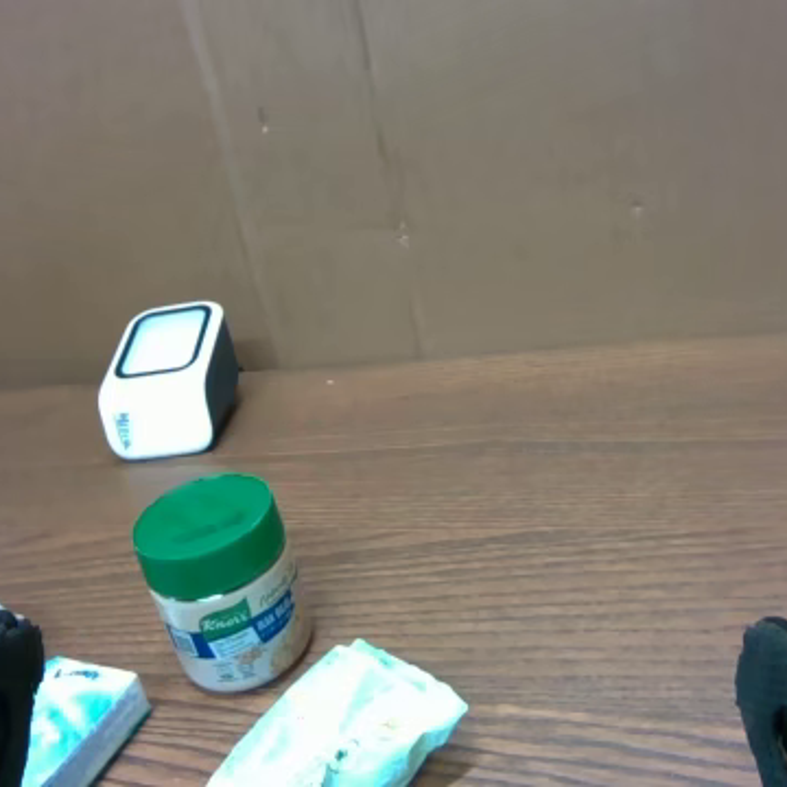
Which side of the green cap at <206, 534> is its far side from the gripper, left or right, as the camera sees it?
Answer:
left
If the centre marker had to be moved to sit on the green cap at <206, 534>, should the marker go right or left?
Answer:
left
